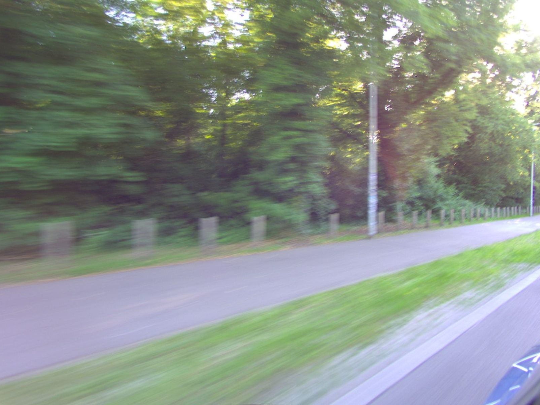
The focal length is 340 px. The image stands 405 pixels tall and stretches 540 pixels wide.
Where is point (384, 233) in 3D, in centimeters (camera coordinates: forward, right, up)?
(1382, 464, -120)

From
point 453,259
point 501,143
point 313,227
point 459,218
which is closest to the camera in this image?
point 453,259

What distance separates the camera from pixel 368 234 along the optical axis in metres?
13.2

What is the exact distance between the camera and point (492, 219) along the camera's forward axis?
23726 mm

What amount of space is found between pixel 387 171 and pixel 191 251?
1320 cm

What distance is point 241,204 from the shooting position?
1215 centimetres

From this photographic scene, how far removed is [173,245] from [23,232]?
134 inches

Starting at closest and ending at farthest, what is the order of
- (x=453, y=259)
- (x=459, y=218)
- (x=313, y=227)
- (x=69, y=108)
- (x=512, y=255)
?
(x=69, y=108), (x=453, y=259), (x=512, y=255), (x=313, y=227), (x=459, y=218)

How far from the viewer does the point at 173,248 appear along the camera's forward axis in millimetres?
8492

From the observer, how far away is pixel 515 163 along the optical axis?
114 feet

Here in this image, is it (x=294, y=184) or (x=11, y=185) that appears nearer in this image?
(x=11, y=185)

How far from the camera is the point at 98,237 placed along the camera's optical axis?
7.70 meters

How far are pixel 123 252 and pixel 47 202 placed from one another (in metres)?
2.16

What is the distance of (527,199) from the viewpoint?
40859mm

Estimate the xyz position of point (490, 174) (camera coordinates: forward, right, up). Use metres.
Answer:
(30.63, 19.55, 2.40)

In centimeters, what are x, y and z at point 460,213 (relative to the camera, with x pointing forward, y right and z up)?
(2319, 1282, -71)

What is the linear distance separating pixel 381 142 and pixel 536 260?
1062cm

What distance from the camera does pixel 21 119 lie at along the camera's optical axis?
7.48m

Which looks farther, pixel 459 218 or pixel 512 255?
pixel 459 218

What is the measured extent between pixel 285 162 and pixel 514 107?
85.5 feet

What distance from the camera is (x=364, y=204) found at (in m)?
17.3

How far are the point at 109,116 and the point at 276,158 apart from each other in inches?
203
